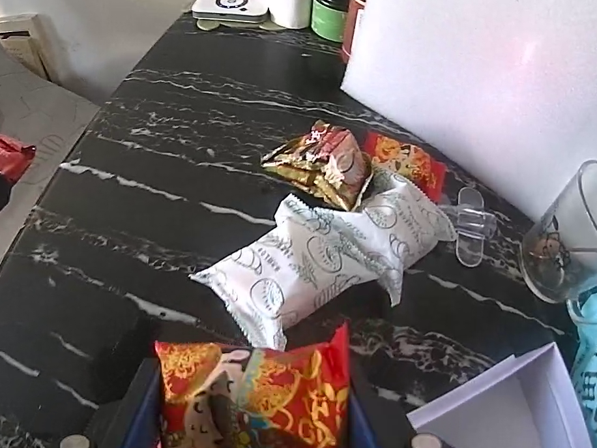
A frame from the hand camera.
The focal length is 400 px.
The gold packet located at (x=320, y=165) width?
approx. 7.4 cm
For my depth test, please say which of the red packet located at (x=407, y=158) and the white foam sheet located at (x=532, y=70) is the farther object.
the red packet
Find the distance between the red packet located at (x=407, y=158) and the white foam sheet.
approx. 14.2 cm
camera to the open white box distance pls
approx. 22.7 cm
